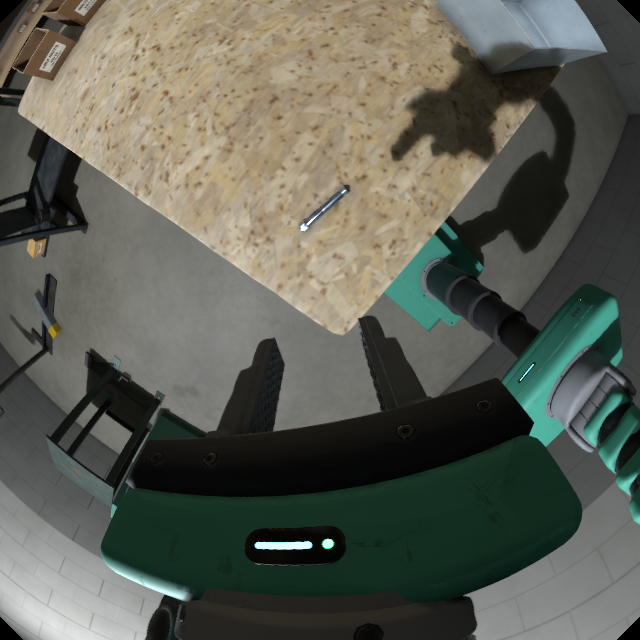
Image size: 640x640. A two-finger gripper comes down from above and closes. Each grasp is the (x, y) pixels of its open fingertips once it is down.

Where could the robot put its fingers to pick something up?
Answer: [[313, 200], [331, 218]]

